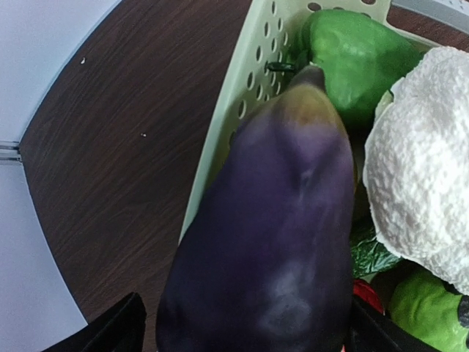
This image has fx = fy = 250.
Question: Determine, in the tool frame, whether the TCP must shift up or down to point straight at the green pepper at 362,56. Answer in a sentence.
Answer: In the tool frame, pointing straight at the green pepper at 362,56 requires the gripper to move up.

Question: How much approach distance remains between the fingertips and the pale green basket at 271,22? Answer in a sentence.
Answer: In the pointing direction, the distance still to close between the jaws and the pale green basket at 271,22 is 66 millimeters.

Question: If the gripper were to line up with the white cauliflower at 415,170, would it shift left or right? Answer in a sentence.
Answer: Horizontally, the white cauliflower at 415,170 is offset from the gripper to the right.

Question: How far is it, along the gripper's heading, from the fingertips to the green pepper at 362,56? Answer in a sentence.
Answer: The remaining forward travel before the fingers are even with the green pepper at 362,56 is 46 millimeters.

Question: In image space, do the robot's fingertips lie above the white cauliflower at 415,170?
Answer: No.

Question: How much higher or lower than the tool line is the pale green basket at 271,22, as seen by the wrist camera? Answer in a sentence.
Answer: To line the gripper up with the pale green basket at 271,22 in its own frame, it must move 117 millimeters up.

